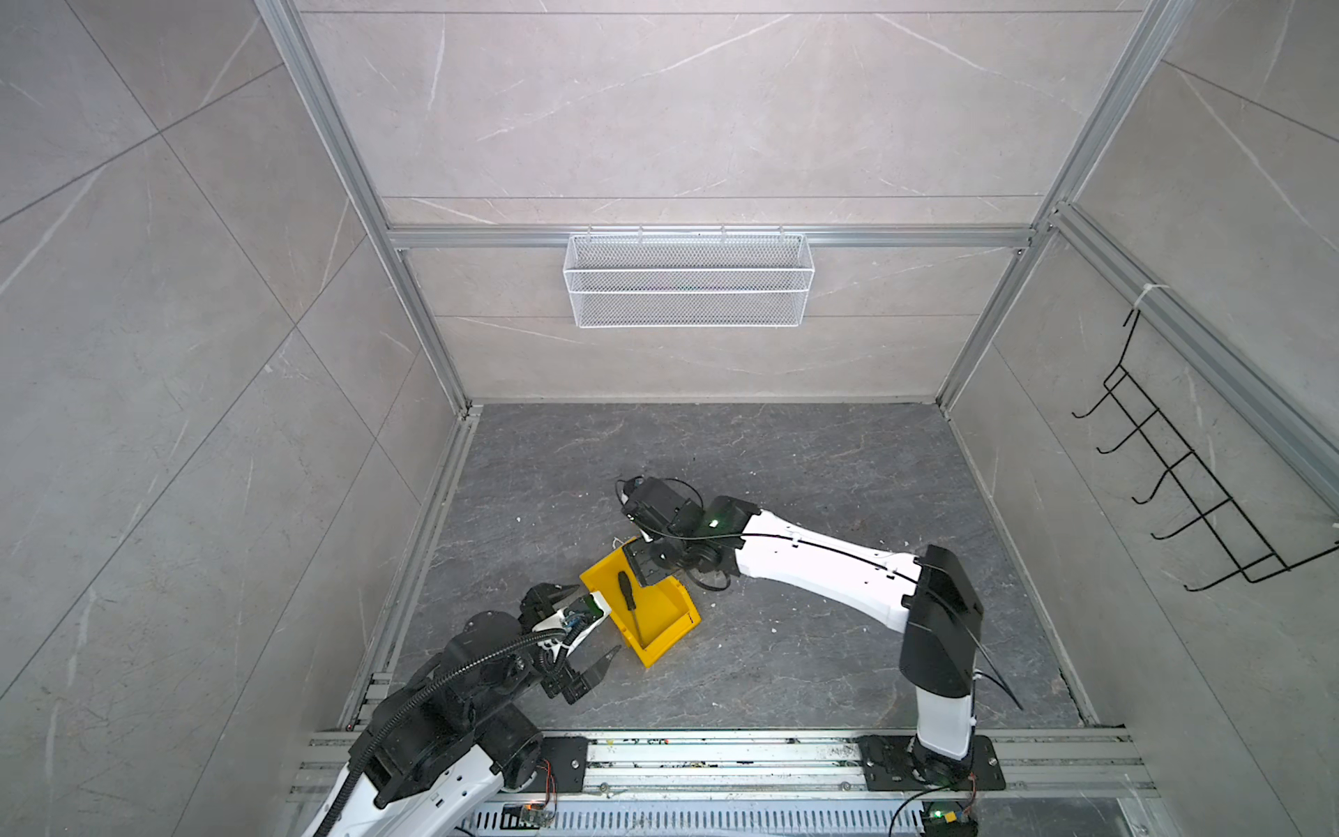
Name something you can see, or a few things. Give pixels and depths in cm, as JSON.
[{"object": "white wire mesh basket", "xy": [618, 277], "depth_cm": 92.4}]
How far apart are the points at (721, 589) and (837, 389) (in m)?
0.741
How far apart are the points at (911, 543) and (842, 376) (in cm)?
42.8
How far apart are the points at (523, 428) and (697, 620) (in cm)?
61.1
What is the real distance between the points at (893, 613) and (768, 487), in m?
0.607
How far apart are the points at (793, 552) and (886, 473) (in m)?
0.660
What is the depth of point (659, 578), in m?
0.715
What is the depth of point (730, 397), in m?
1.274
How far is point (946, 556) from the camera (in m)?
0.490
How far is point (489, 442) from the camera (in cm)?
116.0
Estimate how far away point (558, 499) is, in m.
1.062
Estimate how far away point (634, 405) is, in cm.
122.9
